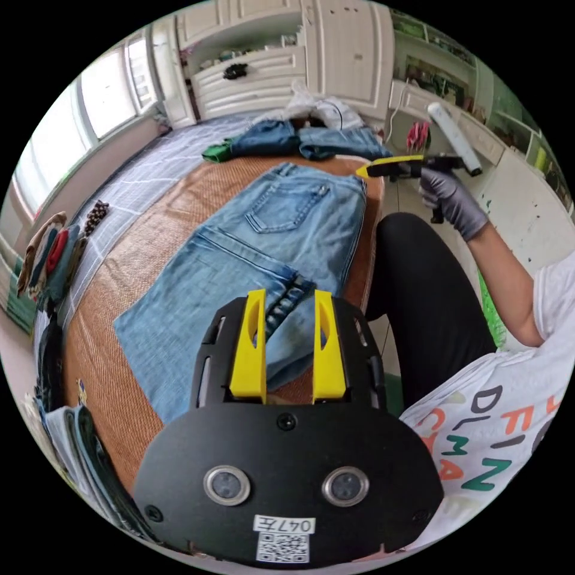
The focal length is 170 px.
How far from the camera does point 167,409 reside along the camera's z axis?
16.2 centimetres

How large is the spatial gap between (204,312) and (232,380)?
0.656ft

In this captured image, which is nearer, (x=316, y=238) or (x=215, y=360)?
(x=215, y=360)

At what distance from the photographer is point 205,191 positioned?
1.367ft

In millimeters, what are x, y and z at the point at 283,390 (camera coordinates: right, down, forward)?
(-7, 131, 202)

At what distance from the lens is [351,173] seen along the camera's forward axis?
0.418m

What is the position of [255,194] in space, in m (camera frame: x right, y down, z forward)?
(-0.077, -0.225, 0.349)

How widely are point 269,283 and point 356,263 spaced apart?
164 mm

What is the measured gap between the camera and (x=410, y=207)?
4.008 feet

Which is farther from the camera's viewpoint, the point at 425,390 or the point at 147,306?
the point at 147,306

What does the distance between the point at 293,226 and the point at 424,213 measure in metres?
1.696

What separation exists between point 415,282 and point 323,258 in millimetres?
170

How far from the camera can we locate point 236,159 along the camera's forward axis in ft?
1.636

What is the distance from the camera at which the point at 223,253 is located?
280 mm

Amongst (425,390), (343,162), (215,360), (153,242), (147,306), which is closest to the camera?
(215,360)

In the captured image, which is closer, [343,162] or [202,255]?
[202,255]

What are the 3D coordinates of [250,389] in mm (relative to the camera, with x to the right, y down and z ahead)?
(-16, 40, 62)

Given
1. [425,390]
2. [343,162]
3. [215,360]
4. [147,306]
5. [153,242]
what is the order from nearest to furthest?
[215,360]
[425,390]
[147,306]
[153,242]
[343,162]

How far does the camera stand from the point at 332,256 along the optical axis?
0.816 ft

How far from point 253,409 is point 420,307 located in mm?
296

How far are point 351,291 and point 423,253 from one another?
15.7 cm

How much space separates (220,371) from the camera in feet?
0.220

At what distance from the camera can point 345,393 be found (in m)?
0.062
